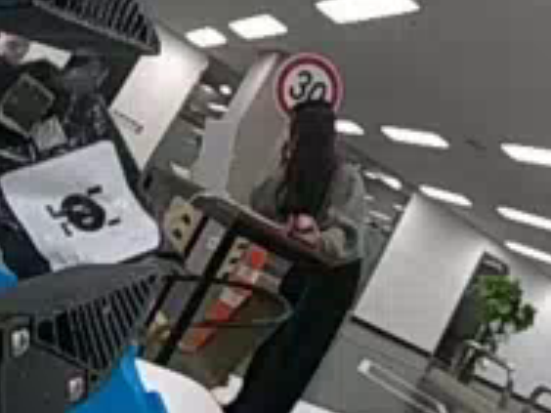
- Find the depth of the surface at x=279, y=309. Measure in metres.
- 2.141 m
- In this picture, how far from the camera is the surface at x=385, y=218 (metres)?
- 6.459 m
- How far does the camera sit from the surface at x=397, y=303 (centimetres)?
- 622.8 cm
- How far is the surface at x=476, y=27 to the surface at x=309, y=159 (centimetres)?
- 195.6 cm
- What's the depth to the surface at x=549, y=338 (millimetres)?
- 6063 mm
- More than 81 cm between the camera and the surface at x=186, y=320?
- yes
